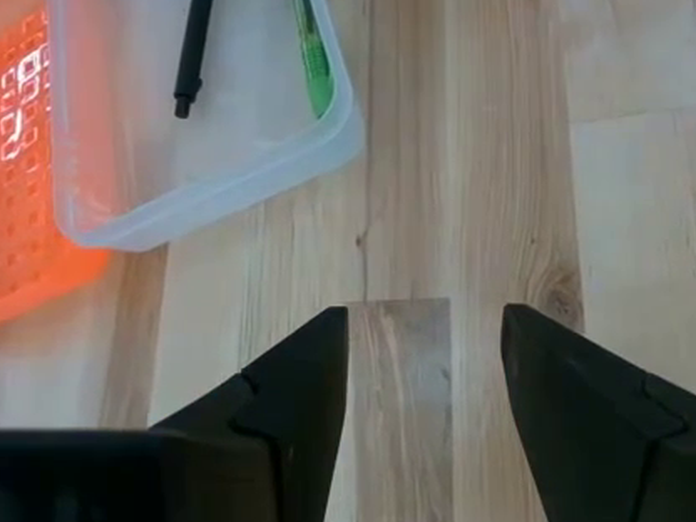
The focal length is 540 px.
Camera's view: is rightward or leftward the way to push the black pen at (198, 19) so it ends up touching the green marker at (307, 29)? rightward
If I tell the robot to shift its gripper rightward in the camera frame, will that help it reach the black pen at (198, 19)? no
